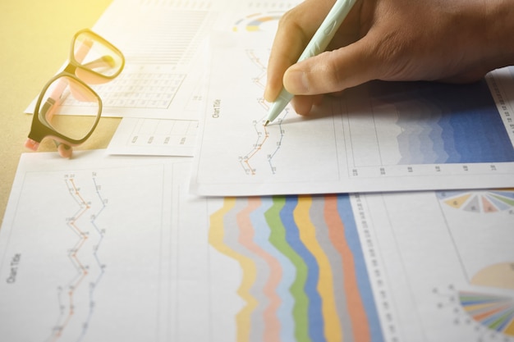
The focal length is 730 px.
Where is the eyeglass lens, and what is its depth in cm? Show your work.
Pixel: (68, 98)
Endpoints: (48, 86), (92, 129)
Span in pixels = √((92 − 48)² + (129 − 86)²) = 62 px
Actual span ≈ 5.4 cm
Depth = focal length × actual span ÷ span in pixels = 730 × 5.4 ÷ 62 = 63.6 cm
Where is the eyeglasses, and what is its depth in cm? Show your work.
Pixel: (75, 93)
Endpoints: (34, 150), (103, 38)
Span in pixels = √((103 − 34)² + (150 − 38)²) = 132 px
Actual span ≈ 11.6 cm
Depth = focal length × actual span ÷ span in pixels = 730 × 11.6 ÷ 132 = 64.2 cm
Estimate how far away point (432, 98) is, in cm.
61.0
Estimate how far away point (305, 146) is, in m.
0.578
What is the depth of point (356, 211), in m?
0.534
